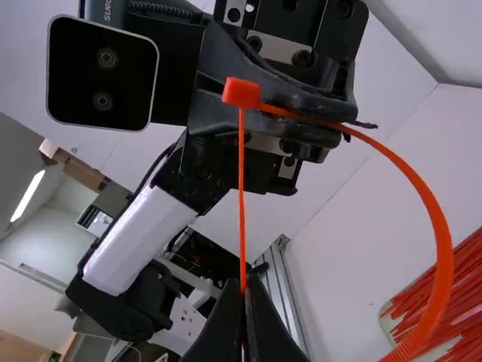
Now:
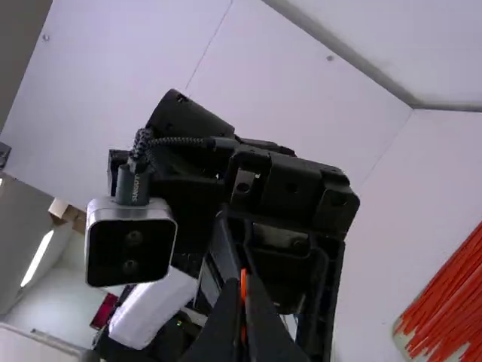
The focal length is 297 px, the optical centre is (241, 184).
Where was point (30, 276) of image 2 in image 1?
[20, 212]
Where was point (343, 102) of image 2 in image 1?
[364, 66]
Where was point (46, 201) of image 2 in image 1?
[35, 139]
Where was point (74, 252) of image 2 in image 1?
[66, 194]
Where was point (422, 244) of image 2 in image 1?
[426, 230]
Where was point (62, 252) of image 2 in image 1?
[53, 192]
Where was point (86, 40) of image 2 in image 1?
out of view
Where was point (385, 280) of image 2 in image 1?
[380, 262]
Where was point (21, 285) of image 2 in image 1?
[11, 220]
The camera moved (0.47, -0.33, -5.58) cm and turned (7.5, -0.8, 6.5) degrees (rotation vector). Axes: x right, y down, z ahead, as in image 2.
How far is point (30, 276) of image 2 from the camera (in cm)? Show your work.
Same point in image 1: (20, 212)
Lens distortion: small
Corrected for the turn = (20, 212) rotated by (-7.5, 0.8, -6.5) degrees = (27, 277)
Shift in x = 27 - 30 = -3 px, too small to triangulate
Depth by eye: about 423.4 cm
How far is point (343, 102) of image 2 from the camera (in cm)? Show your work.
Same point in image 1: (364, 66)
Lens distortion: small
Corrected for the turn = (364, 66) rotated by (-7.5, 0.8, -6.5) degrees = (352, 96)
Shift in x = 352 - 343 = 9 px, too small to triangulate
Depth by eye: about 86.1 cm
